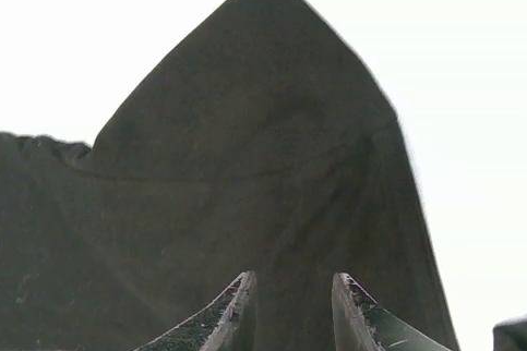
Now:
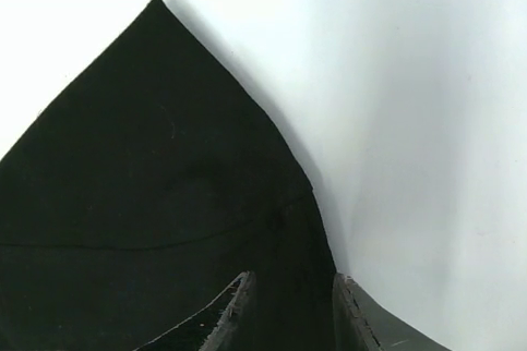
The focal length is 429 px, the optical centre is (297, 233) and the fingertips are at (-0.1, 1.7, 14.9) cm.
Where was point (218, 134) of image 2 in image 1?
[315, 75]
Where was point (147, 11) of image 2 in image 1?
out of view
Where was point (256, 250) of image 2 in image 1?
[347, 172]
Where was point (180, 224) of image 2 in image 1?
[278, 153]
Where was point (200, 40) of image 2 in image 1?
out of view
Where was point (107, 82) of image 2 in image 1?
[218, 35]
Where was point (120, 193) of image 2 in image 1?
[224, 130]
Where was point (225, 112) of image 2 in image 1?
[321, 56]
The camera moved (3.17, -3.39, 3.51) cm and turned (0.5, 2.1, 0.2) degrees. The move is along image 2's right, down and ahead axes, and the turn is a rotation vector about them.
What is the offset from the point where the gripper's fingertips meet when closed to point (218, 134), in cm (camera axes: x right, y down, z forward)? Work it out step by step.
Same point in image 1: (315, 75)
Lens distortion: small
Corrected for the turn = (315, 75) rotated by (-0.5, -2.1, -0.2) degrees = (299, 79)
Parallax in x = 299 - 218 = 81 px
Pixels from centre = 299 - 297 = 2 px
Depth = (focal length × move right - pixels from centre × move ahead) / parallax = (429 × 3.17 - 2 × 3.51) / 81 = (1359.93 - 7.02) / 81 = 1352.91 / 81 = 16.7 cm
Right of the camera = (x - centre x) × depth / focal length = (218 - 297) × 16.7 / 429 = -3.1 cm
Down from the camera = (y - centre y) × depth / focal length = (134 - 233) × 16.7 / 429 = -3.9 cm
From the fingertips = (right, down, depth) - fingertips = (-3.1, -3.9, 16.7) - (-0.1, 1.7, 14.9) = (-3.0, -5.6, 1.8) cm
Would closing now pinch that exact spot? no
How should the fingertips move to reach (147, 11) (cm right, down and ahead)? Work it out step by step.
Same point in image 1: out of view, so can't triangulate
Depth by eye ≈ 16.7 cm
Right of the camera ≈ -5.9 cm
Down from the camera ≈ -8.8 cm
From the fingertips = (right, down, depth) - fingertips = (-5.9, -8.8, 16.7) - (-0.1, 1.7, 14.9) = (-5.8, -10.5, 1.8) cm
Would closing now pinch that exact spot? no
